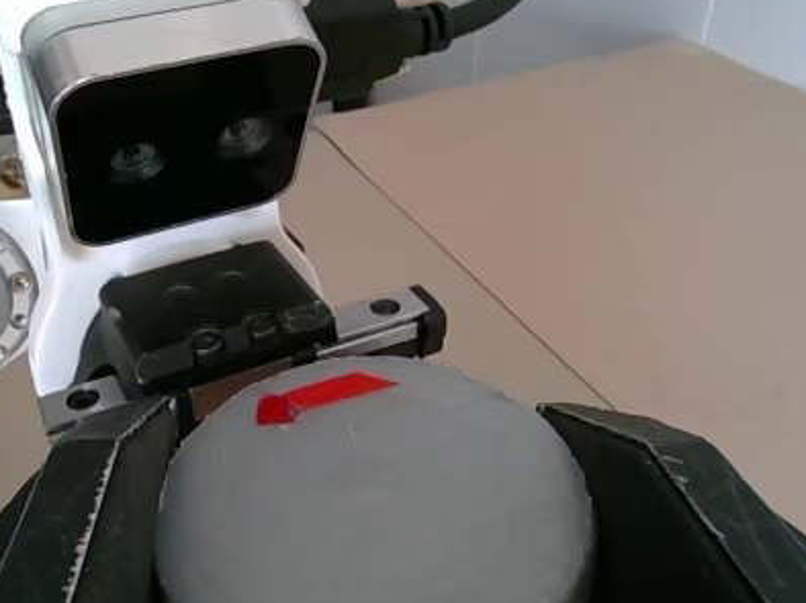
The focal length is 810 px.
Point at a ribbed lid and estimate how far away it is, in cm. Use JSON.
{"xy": [373, 544], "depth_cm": 8.0}
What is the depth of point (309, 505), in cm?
8.4
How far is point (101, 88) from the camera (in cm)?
10.8
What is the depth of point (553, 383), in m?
0.41
